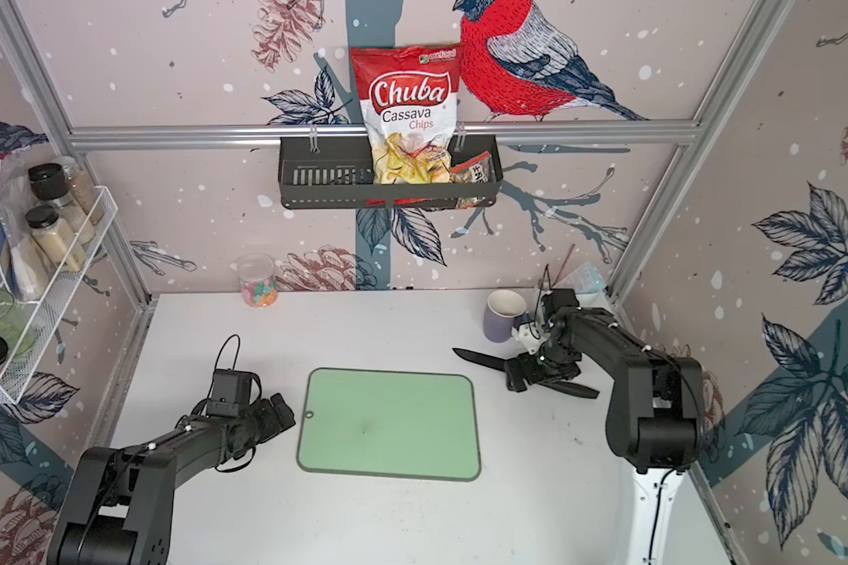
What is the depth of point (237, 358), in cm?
87.6
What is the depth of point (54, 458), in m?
0.93
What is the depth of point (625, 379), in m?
0.61
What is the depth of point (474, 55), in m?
0.88
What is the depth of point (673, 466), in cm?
60.7
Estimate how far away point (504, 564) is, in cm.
83.4
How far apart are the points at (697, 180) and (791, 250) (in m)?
0.28
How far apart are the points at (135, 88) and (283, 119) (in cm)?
26.7
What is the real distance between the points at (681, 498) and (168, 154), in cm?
104.1
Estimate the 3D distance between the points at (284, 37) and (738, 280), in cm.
90.3
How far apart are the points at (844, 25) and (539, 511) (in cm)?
83.2
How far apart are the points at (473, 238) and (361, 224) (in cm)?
26.9
